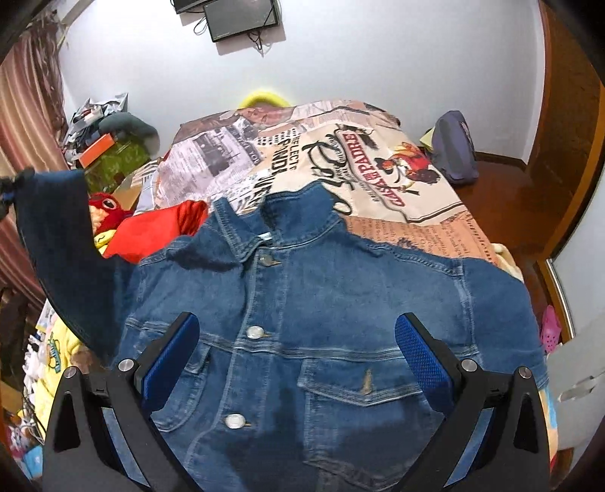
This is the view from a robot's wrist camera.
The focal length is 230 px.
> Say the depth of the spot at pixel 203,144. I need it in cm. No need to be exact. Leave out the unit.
59
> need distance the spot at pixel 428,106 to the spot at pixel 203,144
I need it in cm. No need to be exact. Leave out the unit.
138
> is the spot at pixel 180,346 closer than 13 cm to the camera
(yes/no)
Yes
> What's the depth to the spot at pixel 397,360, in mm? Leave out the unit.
199
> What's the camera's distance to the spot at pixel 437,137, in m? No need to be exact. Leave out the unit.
1.10
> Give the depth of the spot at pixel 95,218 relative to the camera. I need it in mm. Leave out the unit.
532
